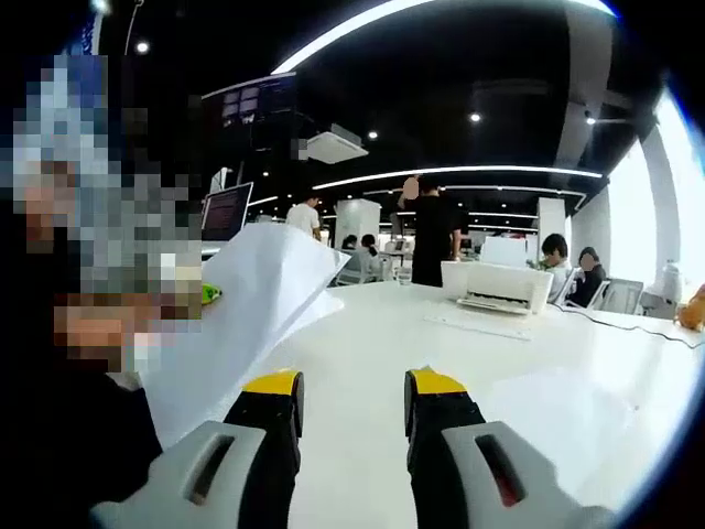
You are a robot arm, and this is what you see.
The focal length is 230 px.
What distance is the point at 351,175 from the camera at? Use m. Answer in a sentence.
Its depth is about 4.88m.

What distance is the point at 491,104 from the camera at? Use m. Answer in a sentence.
Its depth is about 1.97m.

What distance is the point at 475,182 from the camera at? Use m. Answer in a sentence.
Its depth is about 4.52m.

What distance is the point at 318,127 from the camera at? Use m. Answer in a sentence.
Its depth is about 2.84m.

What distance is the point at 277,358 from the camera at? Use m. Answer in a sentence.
Its depth is about 0.32m.

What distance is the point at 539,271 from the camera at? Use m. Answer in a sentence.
Its depth is about 0.58m.

